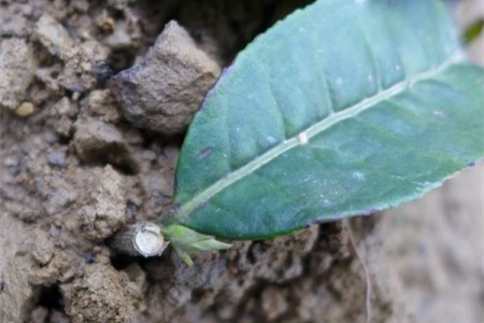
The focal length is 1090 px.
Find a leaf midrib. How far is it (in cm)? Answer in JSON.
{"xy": [309, 136], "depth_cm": 17.6}
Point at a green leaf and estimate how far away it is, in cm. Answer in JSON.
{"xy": [190, 241], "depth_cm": 16.5}
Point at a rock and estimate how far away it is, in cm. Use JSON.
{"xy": [166, 83], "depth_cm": 17.7}
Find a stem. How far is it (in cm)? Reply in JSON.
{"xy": [139, 240], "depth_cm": 16.4}
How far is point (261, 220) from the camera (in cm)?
16.3
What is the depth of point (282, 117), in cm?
17.5
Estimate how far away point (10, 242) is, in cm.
17.3
